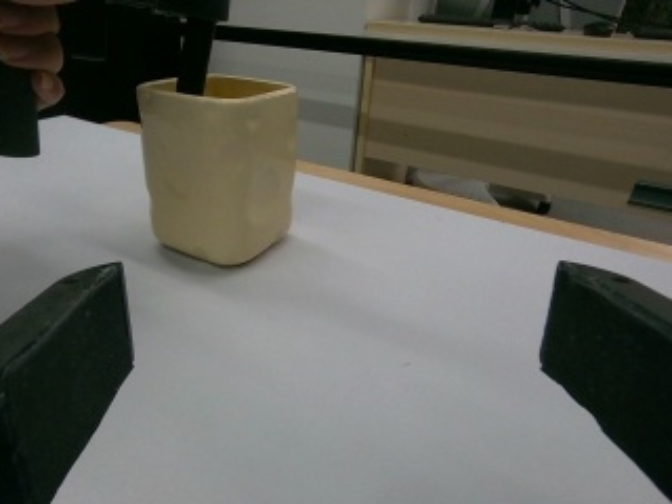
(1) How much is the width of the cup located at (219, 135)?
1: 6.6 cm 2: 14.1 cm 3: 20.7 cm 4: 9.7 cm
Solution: 4
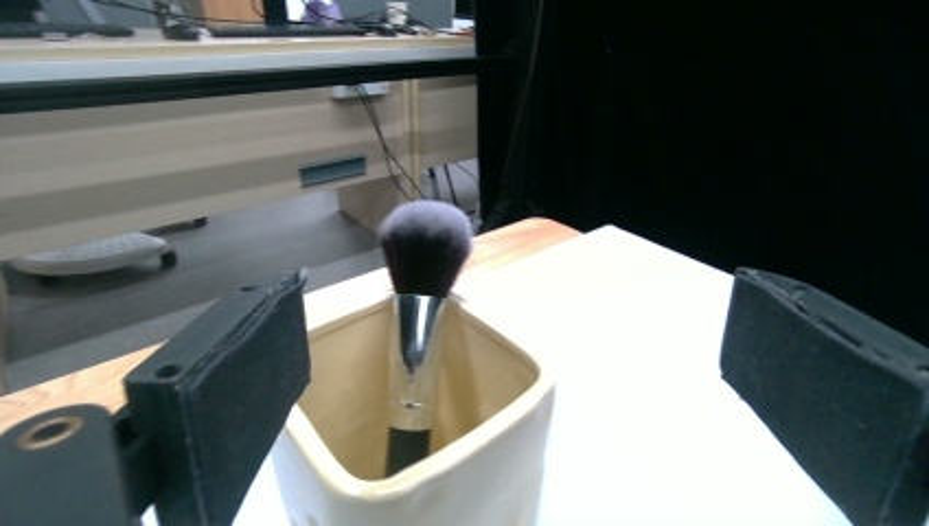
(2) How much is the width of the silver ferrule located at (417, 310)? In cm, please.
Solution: 1.8 cm
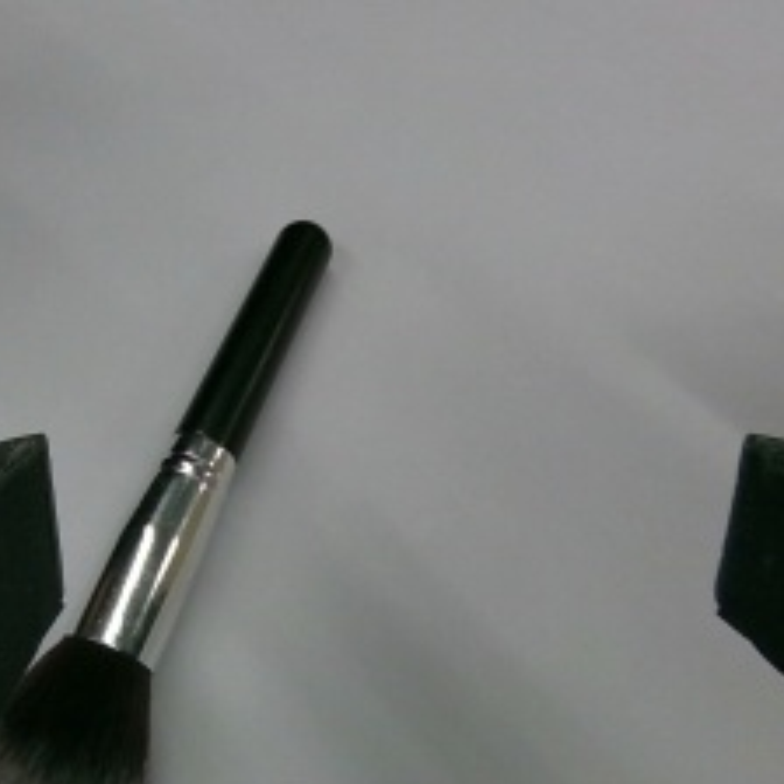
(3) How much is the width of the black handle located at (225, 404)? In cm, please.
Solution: 1.4 cm
